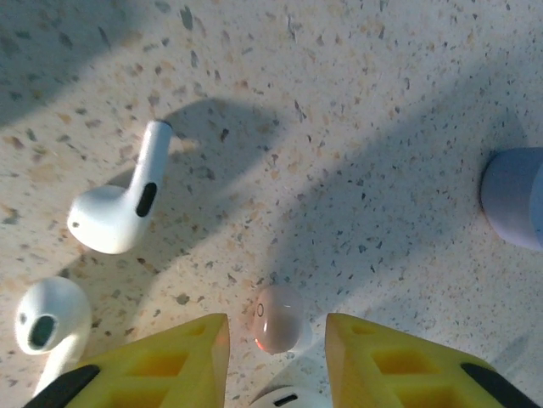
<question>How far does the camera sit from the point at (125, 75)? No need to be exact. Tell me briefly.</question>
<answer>The point at (125, 75) sits about 77 millimetres away.</answer>
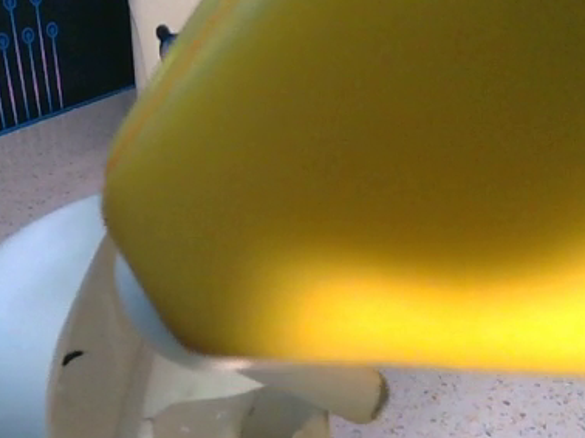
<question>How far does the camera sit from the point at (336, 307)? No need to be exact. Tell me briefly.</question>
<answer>The point at (336, 307) sits about 36 millimetres away.</answer>
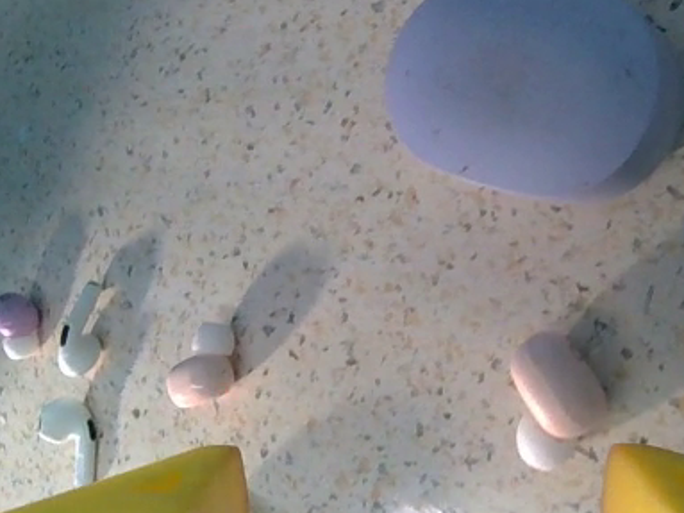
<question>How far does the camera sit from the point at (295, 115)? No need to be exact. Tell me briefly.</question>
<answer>The point at (295, 115) sits about 200 millimetres away.</answer>
